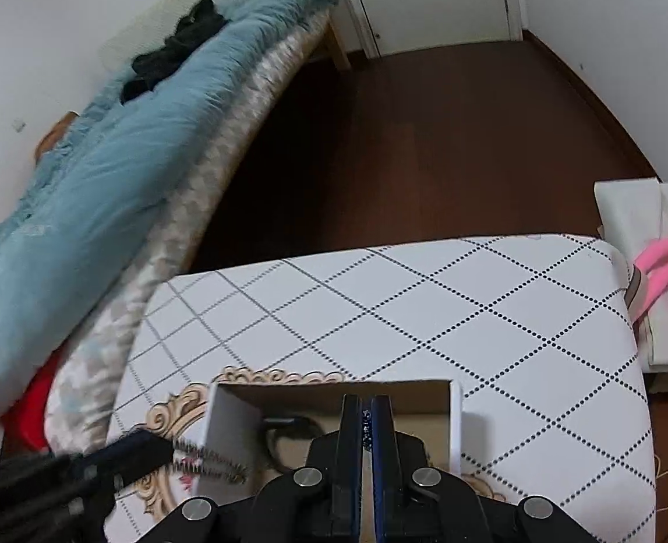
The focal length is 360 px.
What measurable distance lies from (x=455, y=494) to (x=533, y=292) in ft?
0.848

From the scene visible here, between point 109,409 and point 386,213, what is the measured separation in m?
0.860

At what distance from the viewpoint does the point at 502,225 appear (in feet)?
2.861

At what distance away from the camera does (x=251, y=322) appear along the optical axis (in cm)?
36.8

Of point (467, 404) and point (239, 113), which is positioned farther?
point (239, 113)

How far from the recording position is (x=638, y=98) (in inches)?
26.41

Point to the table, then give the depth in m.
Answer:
(427,302), 0.308 m

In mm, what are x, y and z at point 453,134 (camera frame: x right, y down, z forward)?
(410, -495, 1162)

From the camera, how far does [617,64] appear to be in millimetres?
728

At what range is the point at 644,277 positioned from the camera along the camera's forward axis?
312 millimetres

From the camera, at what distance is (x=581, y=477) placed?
0.176m

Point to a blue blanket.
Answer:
(95, 197)

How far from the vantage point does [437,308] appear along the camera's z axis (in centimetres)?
30.1

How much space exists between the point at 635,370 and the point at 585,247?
12.8cm

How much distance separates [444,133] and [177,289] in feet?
3.530

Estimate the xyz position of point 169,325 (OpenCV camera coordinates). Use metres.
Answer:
(-0.208, 0.062, 0.415)

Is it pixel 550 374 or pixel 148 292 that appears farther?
pixel 148 292

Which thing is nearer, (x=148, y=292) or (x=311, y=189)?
(x=148, y=292)

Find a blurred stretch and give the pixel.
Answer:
(211, 459)

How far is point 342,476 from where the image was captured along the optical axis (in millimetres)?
77
